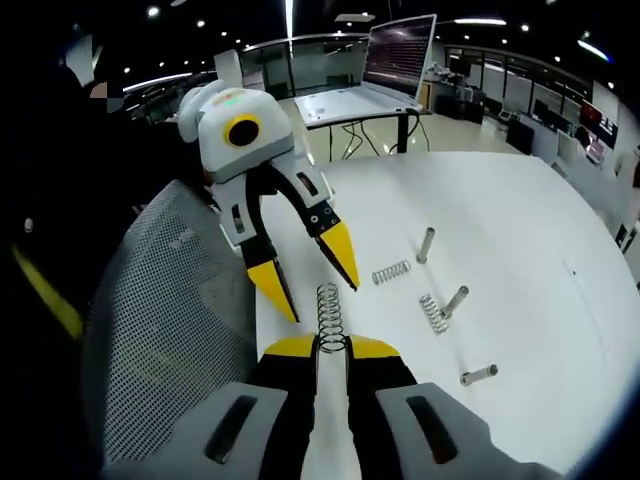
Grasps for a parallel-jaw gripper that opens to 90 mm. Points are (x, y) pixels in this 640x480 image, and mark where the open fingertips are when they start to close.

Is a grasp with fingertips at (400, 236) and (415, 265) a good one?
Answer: No

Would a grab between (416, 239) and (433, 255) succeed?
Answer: Yes

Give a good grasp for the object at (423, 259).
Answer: [[414, 243], [436, 251]]

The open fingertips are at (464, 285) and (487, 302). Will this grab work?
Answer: No

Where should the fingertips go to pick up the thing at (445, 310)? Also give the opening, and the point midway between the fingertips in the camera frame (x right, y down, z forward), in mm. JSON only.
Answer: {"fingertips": [[445, 296], [461, 310]], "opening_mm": 26, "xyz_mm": [142, 67, 202]}

